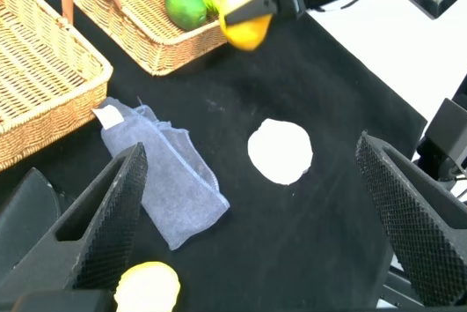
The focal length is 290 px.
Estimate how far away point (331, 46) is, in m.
0.740
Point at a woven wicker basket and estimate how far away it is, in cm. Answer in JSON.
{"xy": [13, 84], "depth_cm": 34.9}
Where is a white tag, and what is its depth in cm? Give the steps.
Position in the image: (110, 116)
Opposite edges: (99, 120), (118, 110)
Apparent span = sqrt((118 - 99)**2 + (120 - 110)**2) = 21 px
Real span ~ 2.5 cm
Distance from the camera = focal length * real span / apparent span = 290 * 2.5 / 21 = 34.5 cm
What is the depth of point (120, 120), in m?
0.358
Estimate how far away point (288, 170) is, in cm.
44.2
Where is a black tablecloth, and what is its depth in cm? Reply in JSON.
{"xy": [305, 97], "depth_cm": 58.2}
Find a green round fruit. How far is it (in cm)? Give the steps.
Position in the image: (186, 13)
Opposite edges: (168, 15), (206, 15)
Apparent span = 206 - 168 = 38 px
Real span ~ 6.6 cm
Distance from the camera = focal length * real span / apparent span = 290 * 6.6 / 38 = 50.4 cm
